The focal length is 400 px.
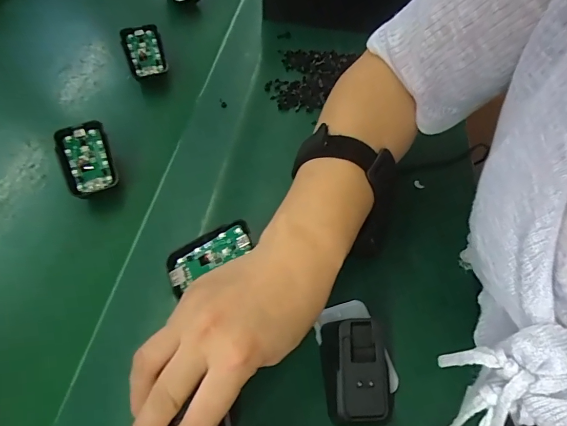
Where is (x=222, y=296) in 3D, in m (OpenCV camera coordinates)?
(-0.034, 0.047, 0.220)

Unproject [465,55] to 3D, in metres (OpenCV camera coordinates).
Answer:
(0.117, -0.101, 0.254)

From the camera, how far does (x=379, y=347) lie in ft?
0.854

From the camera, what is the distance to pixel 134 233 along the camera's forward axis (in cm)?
37.0

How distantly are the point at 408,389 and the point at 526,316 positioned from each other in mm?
138

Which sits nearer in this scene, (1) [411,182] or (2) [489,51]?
(2) [489,51]

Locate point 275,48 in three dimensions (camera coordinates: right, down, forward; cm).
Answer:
(-1.1, -20.5, 49.4)

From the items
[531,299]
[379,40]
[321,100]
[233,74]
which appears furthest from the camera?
[233,74]

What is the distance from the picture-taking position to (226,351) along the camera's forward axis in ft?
0.656

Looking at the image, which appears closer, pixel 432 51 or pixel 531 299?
pixel 531 299

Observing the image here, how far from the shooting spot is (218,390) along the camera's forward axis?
7.81 inches

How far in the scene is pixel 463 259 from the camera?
0.335 metres

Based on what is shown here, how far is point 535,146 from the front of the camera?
19.2 centimetres

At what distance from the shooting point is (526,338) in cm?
17.3

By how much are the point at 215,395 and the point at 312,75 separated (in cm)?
37.1

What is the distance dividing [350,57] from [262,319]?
14.60 inches

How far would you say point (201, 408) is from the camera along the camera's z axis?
0.201 m

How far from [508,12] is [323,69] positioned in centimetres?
26.1

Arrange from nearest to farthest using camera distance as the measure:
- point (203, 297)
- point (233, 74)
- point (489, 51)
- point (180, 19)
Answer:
point (203, 297)
point (489, 51)
point (233, 74)
point (180, 19)

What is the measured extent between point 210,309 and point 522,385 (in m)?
0.150

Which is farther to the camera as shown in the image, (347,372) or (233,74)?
(233,74)

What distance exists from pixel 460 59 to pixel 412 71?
0.115 ft

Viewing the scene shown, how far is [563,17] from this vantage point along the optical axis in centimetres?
19.5
